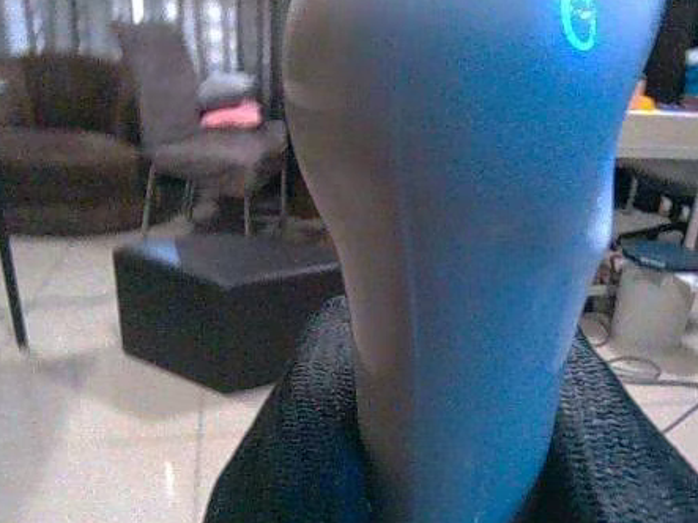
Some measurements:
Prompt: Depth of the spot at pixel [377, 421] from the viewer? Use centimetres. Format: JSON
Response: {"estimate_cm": 6.0}

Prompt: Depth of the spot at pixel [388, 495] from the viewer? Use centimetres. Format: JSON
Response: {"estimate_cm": 6.2}

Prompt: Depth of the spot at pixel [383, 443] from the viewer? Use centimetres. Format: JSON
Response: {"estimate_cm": 6.0}

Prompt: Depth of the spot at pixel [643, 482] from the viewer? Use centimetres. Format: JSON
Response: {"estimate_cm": 5.8}

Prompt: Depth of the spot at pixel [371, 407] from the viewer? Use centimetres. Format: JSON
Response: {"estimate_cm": 6.0}

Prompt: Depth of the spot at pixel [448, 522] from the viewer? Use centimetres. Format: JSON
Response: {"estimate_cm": 6.1}

